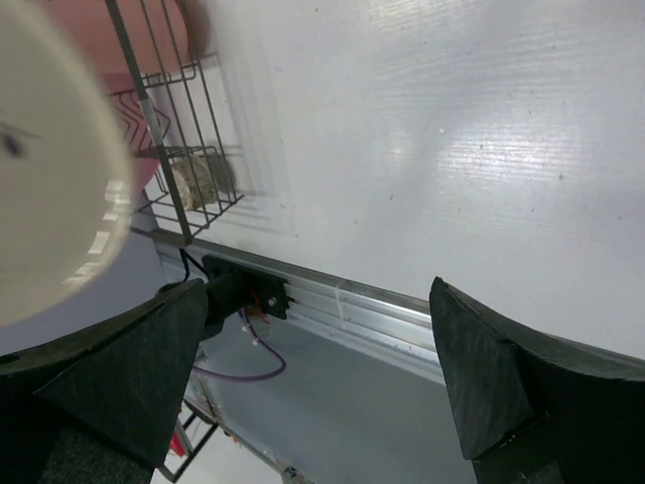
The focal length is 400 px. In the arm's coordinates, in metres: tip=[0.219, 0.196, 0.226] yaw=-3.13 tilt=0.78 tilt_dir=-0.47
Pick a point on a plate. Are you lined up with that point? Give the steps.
Plate: at (50, 171)
Where the gripper would land if it went straight down: (519, 150)
Error right in the image ≈ -0.113 m
Error up in the image ≈ 0.031 m (measured parallel to the ground, though from here the point appears below the landing spot)
Image right, in the arm's axes = (cos(yaw), sin(yaw)) = (cos(-3.13), sin(-3.13)) = (-1.000, -0.012)
Image up, in the arm's axes = (-sin(yaw), cos(yaw)) = (0.012, -1.000)
Move = error right × image right + error up × image up = -0.113 × (-1.000, -0.012) + 0.031 × (0.012, -1.000) = (0.113, -0.030) m
New position = tip + move = (0.219, 0.196) + (0.113, -0.030) = (0.332, 0.166) m
Distance to move = √(0.113² + (-0.030)²) = 0.117 m
Lined up (within 0.02 m)? 0.117 ≥ 0.02, so no
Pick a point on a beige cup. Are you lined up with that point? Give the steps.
Beige cup: at (202, 173)
Where the gripper would land if it went straight down: (519, 150)
Error right in the image ≈ -0.361 m
Error up in the image ≈ -0.097 m
Image right, in the arm's axes = (cos(yaw), sin(yaw)) = (cos(-3.13), sin(-3.13)) = (-1.000, -0.012)
Image up, in the arm's axes = (-sin(yaw), cos(yaw)) = (0.012, -1.000)
Move = error right × image right + error up × image up = -0.361 × (-1.000, -0.012) + (-0.097) × (0.012, -1.000) = (0.360, 0.101) m
New position = tip + move = (0.219, 0.196) + (0.360, 0.101) = (0.579, 0.297) m
Distance to move = √(0.360² + 0.101²) = 0.374 m
Lined up (within 0.02 m)? 0.374 ≥ 0.02, so no
